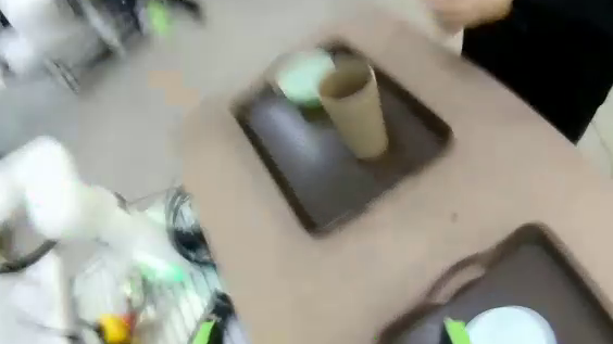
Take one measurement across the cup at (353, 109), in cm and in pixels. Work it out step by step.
True span ≈ 7.2 cm
Edges: (329, 114), (379, 104)
Apparent span = √((379 − 329)² + (114 − 104)²) = 51 px
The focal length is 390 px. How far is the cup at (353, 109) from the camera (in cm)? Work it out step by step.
Depth = focal length × true span / apparent span = 390 × 7.2 / 51 = 55.1 cm
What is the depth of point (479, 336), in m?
0.427
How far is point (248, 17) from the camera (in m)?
2.528
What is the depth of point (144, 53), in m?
2.852
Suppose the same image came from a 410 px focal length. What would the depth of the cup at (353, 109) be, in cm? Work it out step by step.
Depth = focal length × true span / apparent span = 410 × 7.2 / 51 = 57.9 cm
